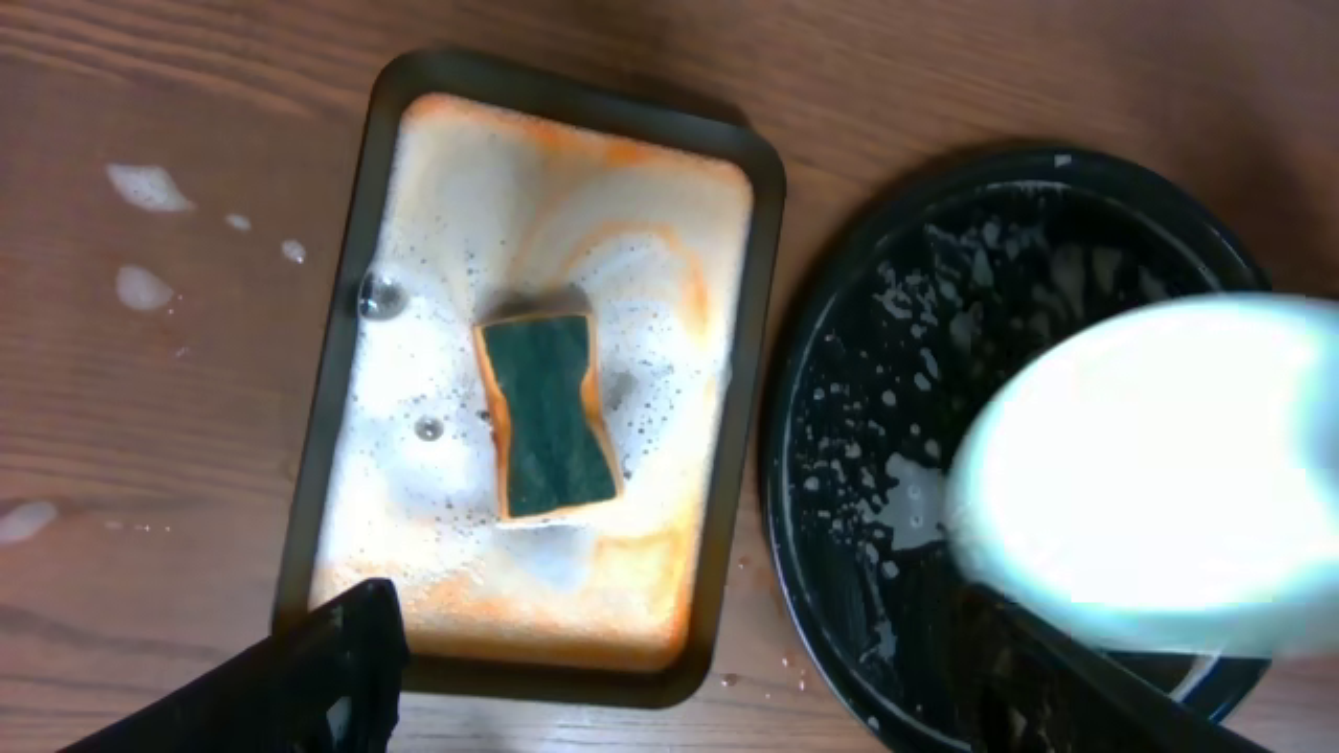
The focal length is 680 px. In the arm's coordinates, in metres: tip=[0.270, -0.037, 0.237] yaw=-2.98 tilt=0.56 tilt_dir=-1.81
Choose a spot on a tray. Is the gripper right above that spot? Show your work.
Tray: pixel (837, 503)
Spot straight below the gripper: (558, 477)
Gap right in the image ≈ 0.149 m
Gap up in the image ≈ -0.019 m
Image right, in the arm's axes = (cos(yaw), sin(yaw)) = (cos(-2.98), sin(-2.98)) = (-0.987, -0.161)
Image up, in the arm's axes = (-sin(yaw), cos(yaw)) = (0.161, -0.987)
Move = gap right × image right + gap up × image up = 0.149 × (-0.987, -0.161) + (-0.019) × (0.161, -0.987) = (-0.150, -0.005) m
Goal = tip + move = (0.270, -0.037) + (-0.150, -0.005) = (0.120, -0.042) m
Distance to move = √((-0.150)² + (-0.005)²) = 0.150 m
Lined up (within 0.02 m)? 0.150 ≥ 0.02, so no
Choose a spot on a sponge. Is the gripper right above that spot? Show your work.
Sponge: pixel (549, 408)
Spot straight below the gripper: (558, 477)
Gap right in the image ≈ -0.004 m
Gap up in the image ≈ 0.030 m
Image right, in the arm's axes = (cos(yaw), sin(yaw)) = (cos(-2.98), sin(-2.98)) = (-0.987, -0.161)
Image up, in the arm's axes = (-sin(yaw), cos(yaw)) = (0.161, -0.987)
Move = gap right × image right + gap up × image up = -0.004 × (-0.987, -0.161) + 0.030 × (0.161, -0.987) = (0.009, -0.029) m
Goal = tip + move = (0.270, -0.037) + (0.009, -0.029) = (0.279, -0.066) m
Distance to move = √(0.009² + (-0.029)²) = 0.030 m
Lined up (within 0.02 m)? 0.030 ≥ 0.02, so no
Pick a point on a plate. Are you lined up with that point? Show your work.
Plate: pixel (1172, 461)
Spot straight below the gripper: (558, 477)
Gap right in the image ≈ 0.293 m
Gap up in the image ≈ 0.006 m
Image right, in the arm's axes = (cos(yaw), sin(yaw)) = (cos(-2.98), sin(-2.98)) = (-0.987, -0.161)
Image up, in the arm's axes = (-sin(yaw), cos(yaw)) = (0.161, -0.987)
Move = gap right × image right + gap up × image up = 0.293 × (-0.987, -0.161) + 0.006 × (0.161, -0.987) = (-0.288, -0.053) m
Goal = tip + move = (0.270, -0.037) + (-0.288, -0.053) = (-0.018, -0.090) m
Distance to move = √((-0.288)² + (-0.053)²) = 0.293 m
Lined up (within 0.02 m)? 0.293 ≥ 0.02, so no
